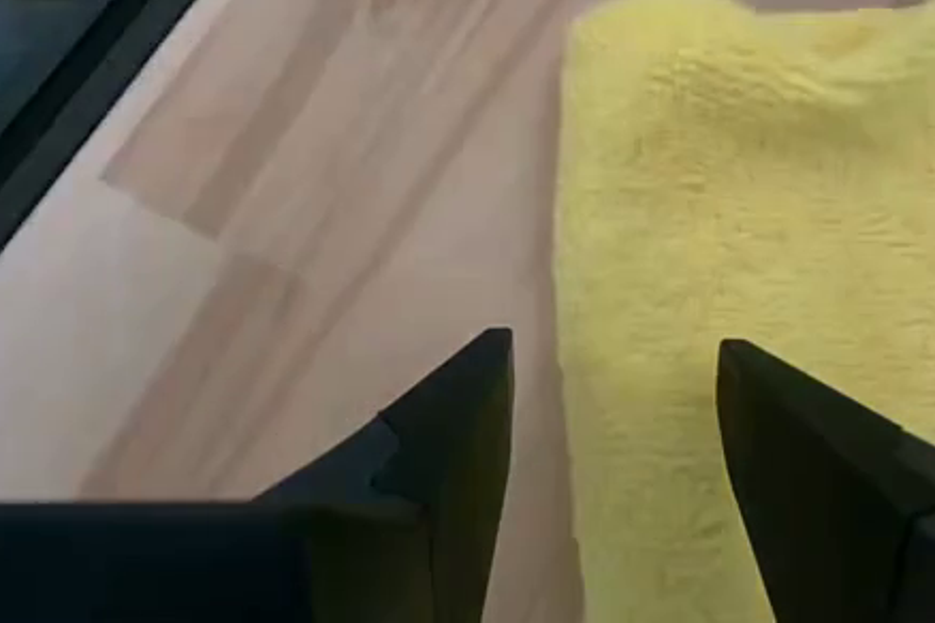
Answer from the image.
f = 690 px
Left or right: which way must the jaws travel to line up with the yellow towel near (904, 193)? right
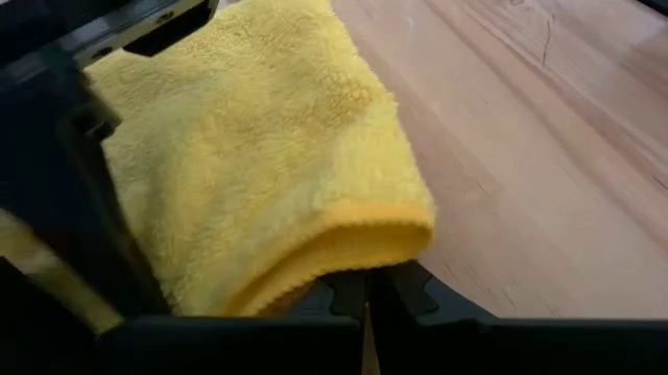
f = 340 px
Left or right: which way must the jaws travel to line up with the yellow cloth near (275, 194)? left
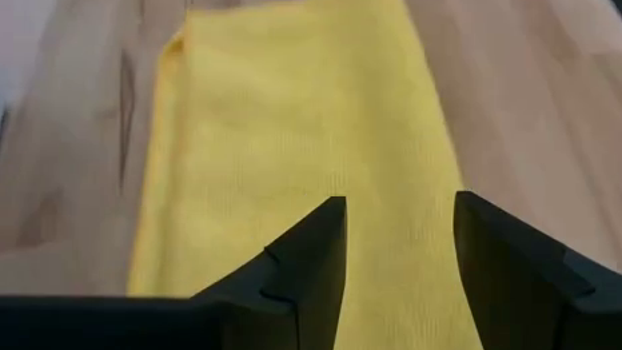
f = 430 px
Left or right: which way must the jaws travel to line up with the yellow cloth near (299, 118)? left
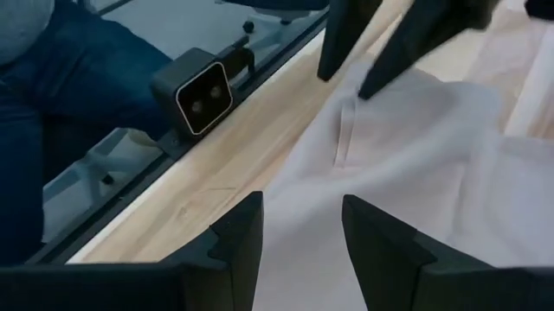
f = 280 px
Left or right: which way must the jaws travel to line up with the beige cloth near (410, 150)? right
